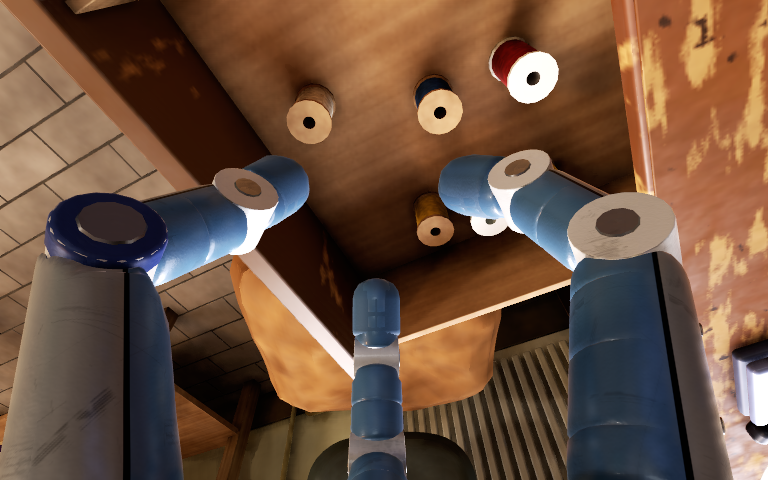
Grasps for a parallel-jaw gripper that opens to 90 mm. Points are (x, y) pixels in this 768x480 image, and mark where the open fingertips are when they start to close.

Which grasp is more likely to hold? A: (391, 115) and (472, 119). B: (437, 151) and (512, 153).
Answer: A

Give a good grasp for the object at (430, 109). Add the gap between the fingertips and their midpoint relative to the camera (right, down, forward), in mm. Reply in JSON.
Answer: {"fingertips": [[402, 114], [467, 82]], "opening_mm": 54, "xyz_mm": [39, -108, 306]}

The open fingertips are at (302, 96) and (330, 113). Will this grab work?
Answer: No

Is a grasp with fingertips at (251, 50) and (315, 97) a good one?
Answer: No

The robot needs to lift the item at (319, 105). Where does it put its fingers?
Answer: [[280, 94], [346, 122]]

